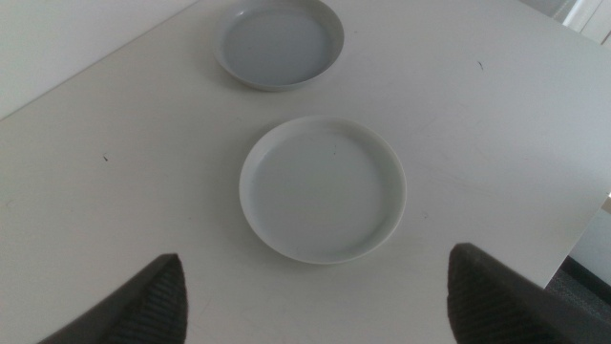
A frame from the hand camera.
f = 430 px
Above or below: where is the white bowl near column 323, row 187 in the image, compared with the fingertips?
above
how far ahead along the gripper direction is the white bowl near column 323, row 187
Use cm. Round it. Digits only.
37
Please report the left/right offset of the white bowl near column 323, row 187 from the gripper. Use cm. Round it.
2 right
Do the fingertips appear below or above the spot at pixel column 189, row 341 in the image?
above
